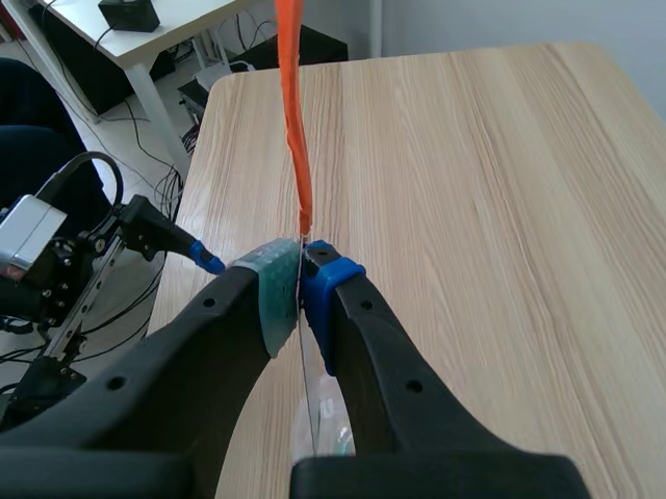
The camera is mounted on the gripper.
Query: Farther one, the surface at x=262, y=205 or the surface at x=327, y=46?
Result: It would be the surface at x=327, y=46.
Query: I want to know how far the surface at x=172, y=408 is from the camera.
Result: The surface at x=172, y=408 sits about 2.7 inches away.
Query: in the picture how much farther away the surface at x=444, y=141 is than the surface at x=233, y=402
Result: The gap is 16.9 inches.
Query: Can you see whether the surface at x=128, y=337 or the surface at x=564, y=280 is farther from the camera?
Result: The more distant is the surface at x=128, y=337.
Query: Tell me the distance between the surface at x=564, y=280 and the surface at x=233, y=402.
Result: Straight line: 15.1 inches.
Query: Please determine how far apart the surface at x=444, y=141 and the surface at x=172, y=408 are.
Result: About 20.1 inches.
